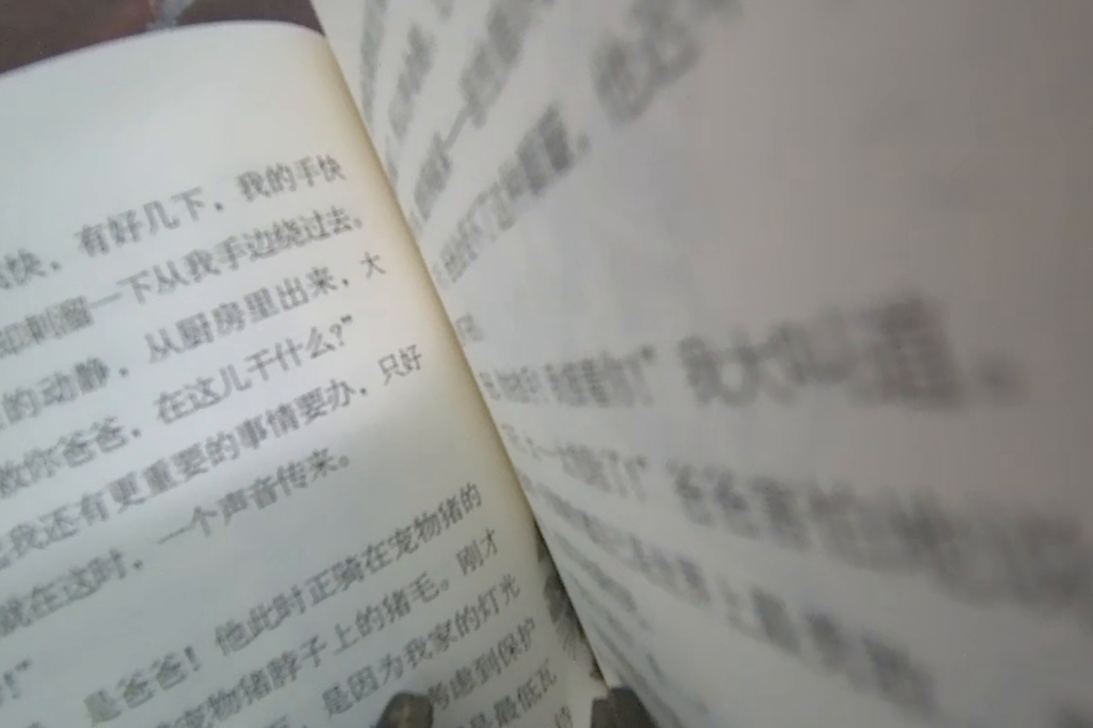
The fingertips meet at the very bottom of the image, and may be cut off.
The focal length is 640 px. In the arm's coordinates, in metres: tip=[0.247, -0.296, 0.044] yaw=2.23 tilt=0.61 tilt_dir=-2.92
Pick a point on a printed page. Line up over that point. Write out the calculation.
Printed page: at (59, 499)
Spot straight below the gripper: (503, 706)
Error right in the image ~ -0.059 m
Error up in the image ~ 0.032 m
Image right, in the arm's axes = (cos(yaw), sin(yaw)) = (cos(2.23), sin(2.23)) = (-0.612, 0.790)
Image up, in the arm's axes = (-sin(yaw), cos(yaw)) = (-0.790, -0.612)
Move = error right * image right + error up * image up = -0.059 * (-0.612, 0.790) + 0.032 * (-0.790, -0.612) = (0.011, -0.066) m
Goal = tip + move = (0.247, -0.296) + (0.011, -0.066) = (0.258, -0.362) m
Length of the move = sqrt(0.011**2 + (-0.066)**2) = 0.067 m
Lined up before moving (within 0.02 m)? 0.067 >= 0.02, so no
